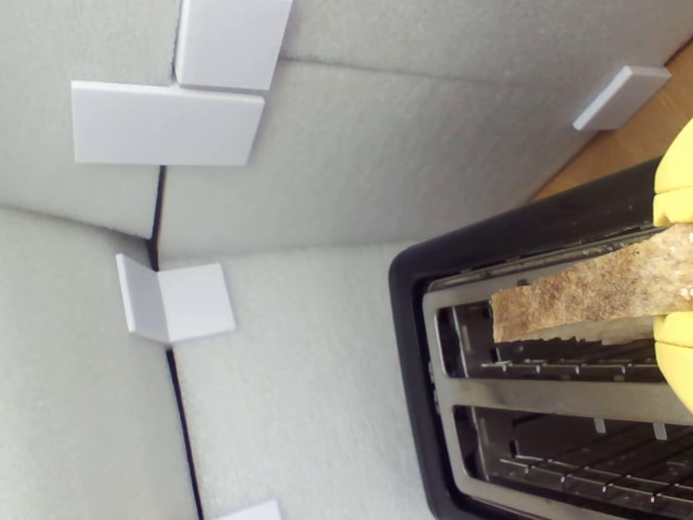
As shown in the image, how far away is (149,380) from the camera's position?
0.401m

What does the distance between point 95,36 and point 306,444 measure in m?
0.313

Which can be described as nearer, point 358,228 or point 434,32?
point 434,32

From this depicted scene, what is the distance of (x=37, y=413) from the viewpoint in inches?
13.48

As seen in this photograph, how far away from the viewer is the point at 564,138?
475mm

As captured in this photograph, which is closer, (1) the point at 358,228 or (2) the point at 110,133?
(2) the point at 110,133

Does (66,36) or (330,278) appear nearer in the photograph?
(66,36)

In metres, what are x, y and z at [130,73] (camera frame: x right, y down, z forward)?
(-0.111, -0.095, 0.286)

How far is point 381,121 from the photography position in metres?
0.381

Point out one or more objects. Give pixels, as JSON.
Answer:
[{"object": "toaster", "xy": [410, 332]}, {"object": "bread", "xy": [612, 284]}]

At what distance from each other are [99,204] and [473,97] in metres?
0.266

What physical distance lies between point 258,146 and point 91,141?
0.322ft

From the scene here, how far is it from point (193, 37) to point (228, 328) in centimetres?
23.3

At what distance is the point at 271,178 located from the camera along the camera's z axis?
0.394m

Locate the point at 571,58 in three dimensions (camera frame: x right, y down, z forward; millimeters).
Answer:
(163, -146, 394)

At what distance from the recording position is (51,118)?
29.3 cm

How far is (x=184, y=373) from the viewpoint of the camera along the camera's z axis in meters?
0.413

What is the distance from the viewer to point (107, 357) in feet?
1.282
